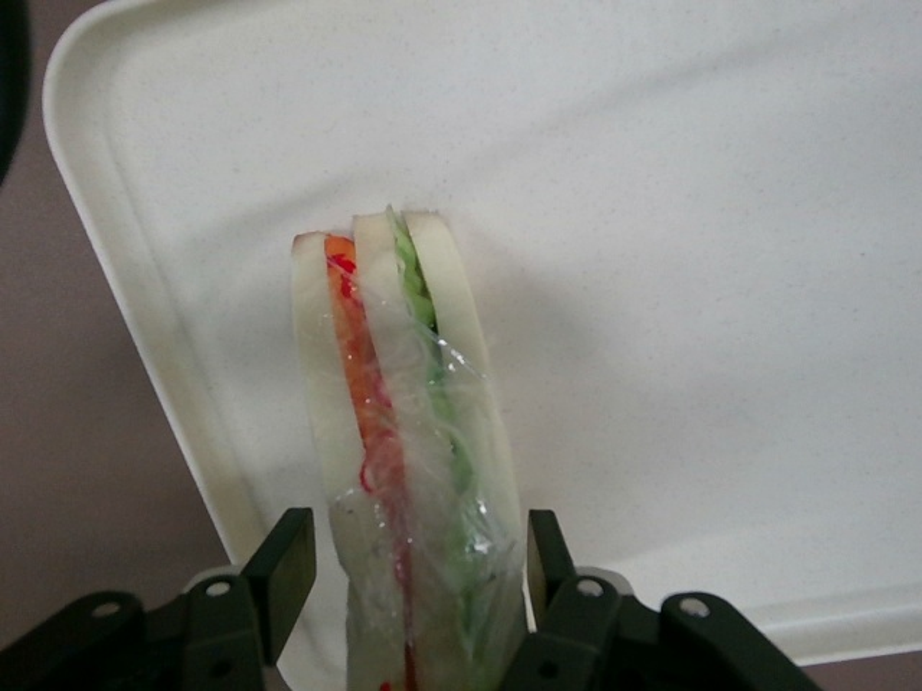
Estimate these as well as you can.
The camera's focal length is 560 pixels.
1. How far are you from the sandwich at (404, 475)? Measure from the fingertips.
Roughly 32mm.
